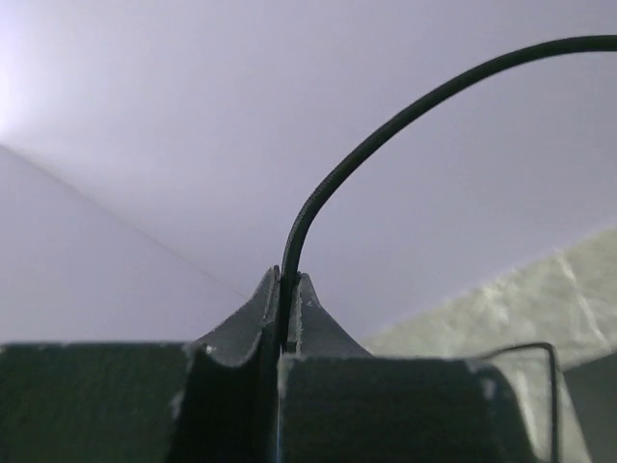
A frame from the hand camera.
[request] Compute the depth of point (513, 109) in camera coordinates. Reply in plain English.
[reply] The distance from the camera to point (513, 109) is 416 mm.
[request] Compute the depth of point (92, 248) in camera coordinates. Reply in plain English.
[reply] The distance from the camera to point (92, 248) is 758 mm.
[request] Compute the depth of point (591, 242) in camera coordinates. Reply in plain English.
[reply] The distance from the camera to point (591, 242) is 475 mm.
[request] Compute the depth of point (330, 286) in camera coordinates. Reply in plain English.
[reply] The distance from the camera to point (330, 286) is 760 mm.
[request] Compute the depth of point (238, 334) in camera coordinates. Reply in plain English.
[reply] The distance from the camera to point (238, 334) is 84 mm.
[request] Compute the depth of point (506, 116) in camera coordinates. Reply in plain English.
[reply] The distance from the camera to point (506, 116) is 423 mm.
